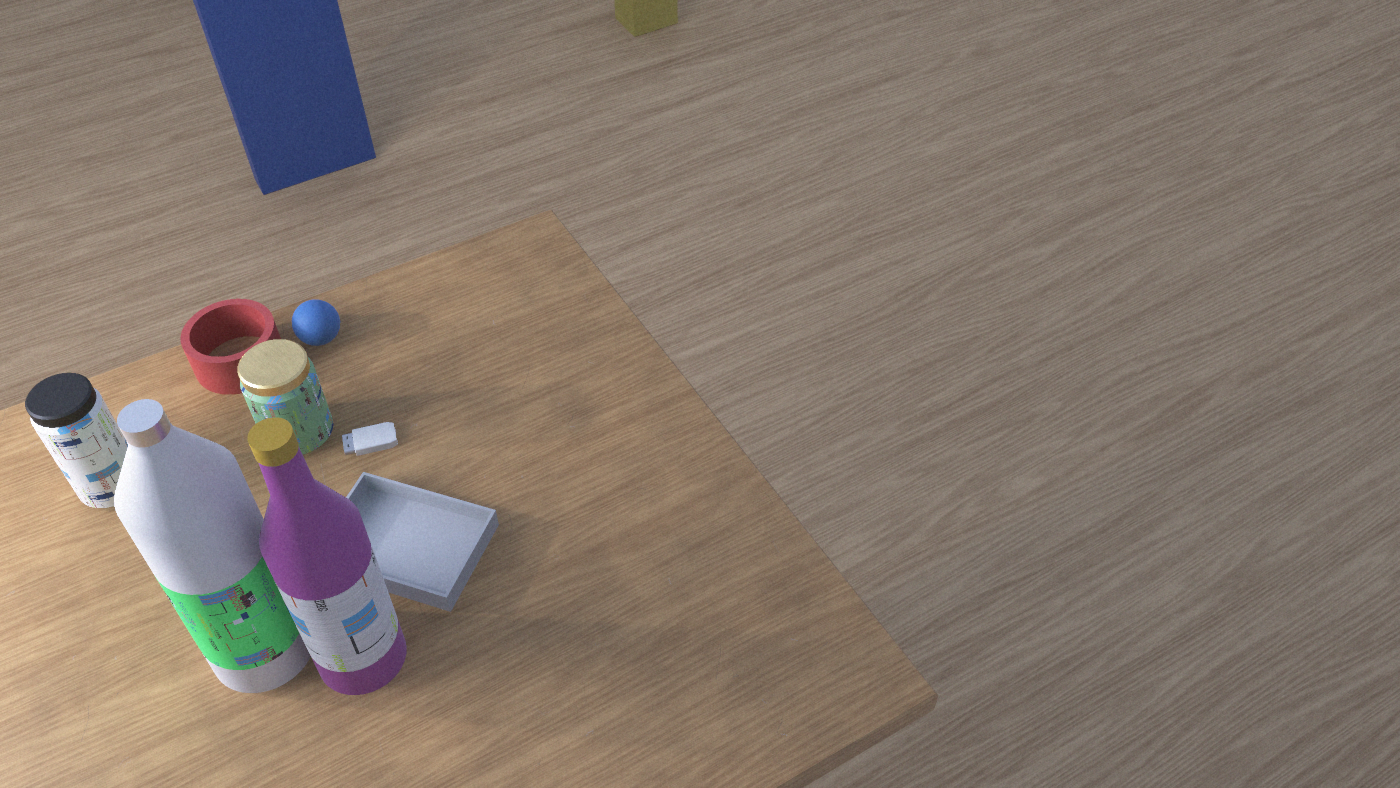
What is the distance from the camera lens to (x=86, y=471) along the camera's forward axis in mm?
1100

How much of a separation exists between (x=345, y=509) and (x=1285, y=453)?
1778mm

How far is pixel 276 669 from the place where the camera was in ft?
3.301

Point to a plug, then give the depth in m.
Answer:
(370, 439), 1.192 m

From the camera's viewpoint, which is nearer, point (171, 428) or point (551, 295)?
point (171, 428)

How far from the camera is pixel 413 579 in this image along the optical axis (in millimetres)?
1091

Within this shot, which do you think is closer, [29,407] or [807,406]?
[29,407]

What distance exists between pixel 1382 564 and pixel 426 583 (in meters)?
1.620

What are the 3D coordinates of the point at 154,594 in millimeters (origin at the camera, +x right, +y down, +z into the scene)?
(-493, 181, 1084)

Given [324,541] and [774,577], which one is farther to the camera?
[774,577]

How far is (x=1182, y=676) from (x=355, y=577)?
1380 millimetres

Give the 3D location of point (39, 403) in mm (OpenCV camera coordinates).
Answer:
(-582, 8, 1057)

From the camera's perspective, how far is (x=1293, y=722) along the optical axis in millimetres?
1774

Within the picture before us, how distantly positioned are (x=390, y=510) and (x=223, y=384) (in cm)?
24.6

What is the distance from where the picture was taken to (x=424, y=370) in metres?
1.268

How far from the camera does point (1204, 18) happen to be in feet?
10.028

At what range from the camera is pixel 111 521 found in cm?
113.8

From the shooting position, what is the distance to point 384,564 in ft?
3.616
